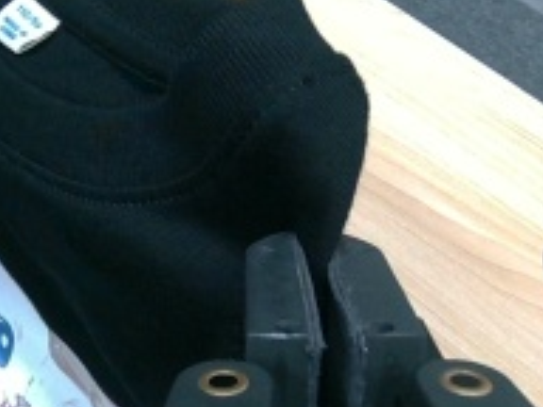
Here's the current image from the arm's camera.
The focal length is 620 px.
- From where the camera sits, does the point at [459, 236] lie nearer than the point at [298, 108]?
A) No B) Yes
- A) No
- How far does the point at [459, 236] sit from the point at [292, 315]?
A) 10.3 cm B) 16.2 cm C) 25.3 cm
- C) 25.3 cm
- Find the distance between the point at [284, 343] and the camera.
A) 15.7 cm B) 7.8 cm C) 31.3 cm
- B) 7.8 cm
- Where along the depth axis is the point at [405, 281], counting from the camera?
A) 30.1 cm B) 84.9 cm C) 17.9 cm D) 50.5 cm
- A) 30.1 cm
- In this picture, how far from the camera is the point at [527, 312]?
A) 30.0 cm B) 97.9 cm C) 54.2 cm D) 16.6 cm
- A) 30.0 cm
